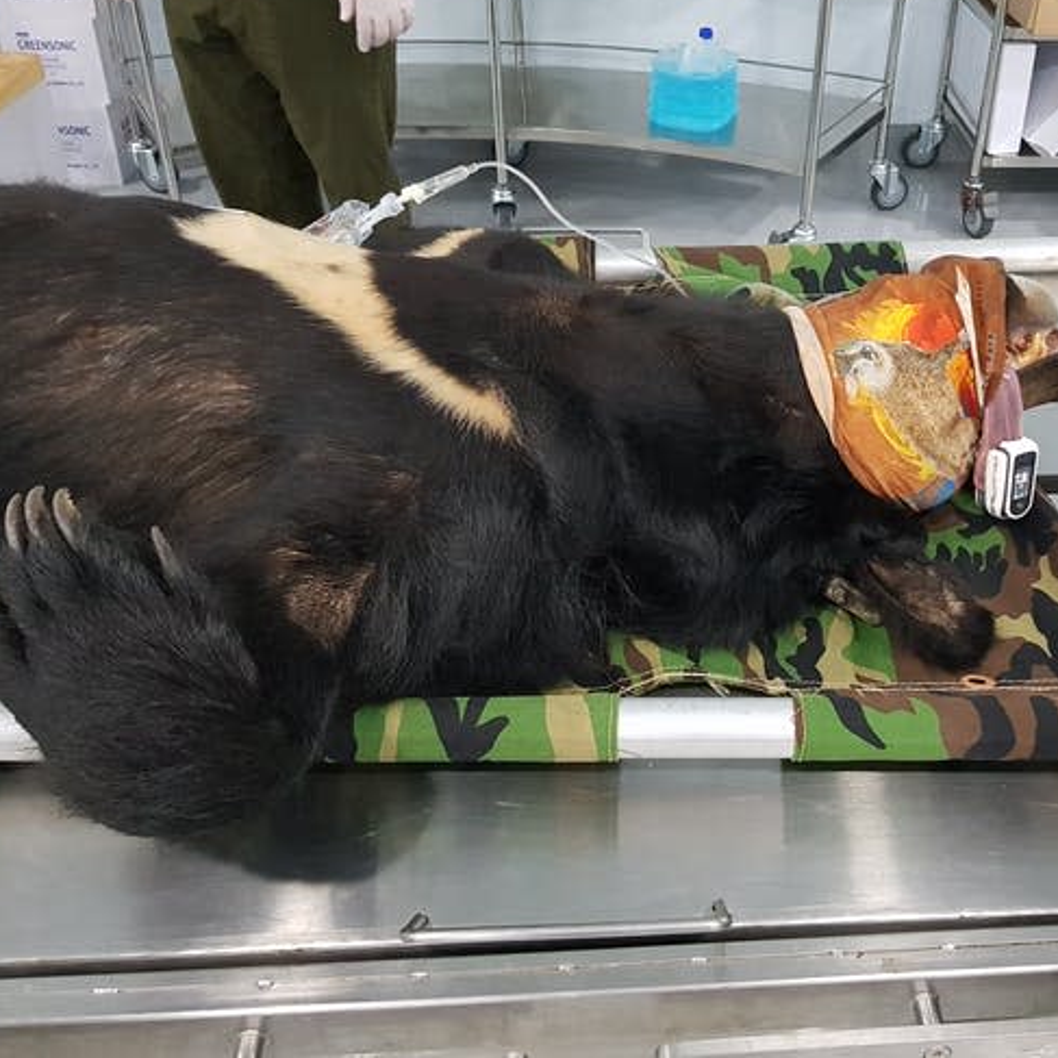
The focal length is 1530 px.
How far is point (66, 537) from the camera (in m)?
1.379
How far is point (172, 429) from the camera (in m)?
1.457
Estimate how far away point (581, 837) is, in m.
1.459
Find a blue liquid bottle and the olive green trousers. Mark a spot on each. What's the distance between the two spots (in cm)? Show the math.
Blue liquid bottle: pixel (694, 90), depth: about 340.5 cm
Olive green trousers: pixel (281, 90), depth: about 236.9 cm
Offset in the image plane: about 70.4 cm
Depth offset = 340.5 - 236.9 = 103.6 cm
Distance = sqrt(offset in the image plane^2 + depth offset^2) = sqrt(70.4^2 + 103.6^2) = 125.3 cm
